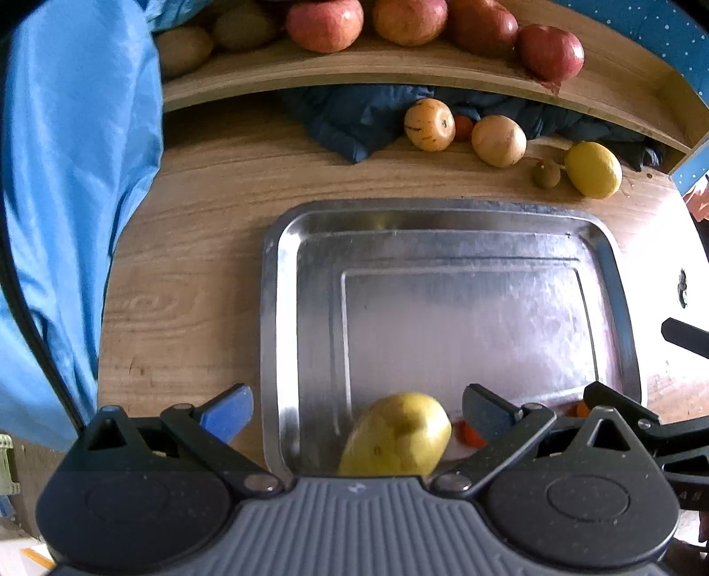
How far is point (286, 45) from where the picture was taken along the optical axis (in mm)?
218

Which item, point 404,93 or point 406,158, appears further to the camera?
point 406,158

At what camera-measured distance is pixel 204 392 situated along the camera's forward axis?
0.200 metres

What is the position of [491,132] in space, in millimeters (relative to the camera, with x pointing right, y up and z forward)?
(114, 148, 233)

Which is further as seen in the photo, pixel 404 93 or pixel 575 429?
pixel 404 93

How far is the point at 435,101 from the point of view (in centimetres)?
22.5

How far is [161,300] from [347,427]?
0.543 feet

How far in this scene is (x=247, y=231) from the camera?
0.237 m

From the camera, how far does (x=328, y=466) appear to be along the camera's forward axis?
7.51 inches

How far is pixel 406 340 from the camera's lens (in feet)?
0.705

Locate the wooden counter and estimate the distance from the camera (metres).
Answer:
(186, 283), 0.223 metres

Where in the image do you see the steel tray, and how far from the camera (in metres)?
(270, 336), 0.199 metres

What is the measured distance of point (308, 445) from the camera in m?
0.194

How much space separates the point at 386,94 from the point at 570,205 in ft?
0.646

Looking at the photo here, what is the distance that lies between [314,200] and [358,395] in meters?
0.139

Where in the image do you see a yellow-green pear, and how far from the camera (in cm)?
(399,436), 15.0 cm

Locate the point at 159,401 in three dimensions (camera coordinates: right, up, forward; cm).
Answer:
(-14.2, -6.8, 19.7)

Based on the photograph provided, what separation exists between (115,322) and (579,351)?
37.1cm

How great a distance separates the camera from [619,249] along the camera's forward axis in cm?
24.2
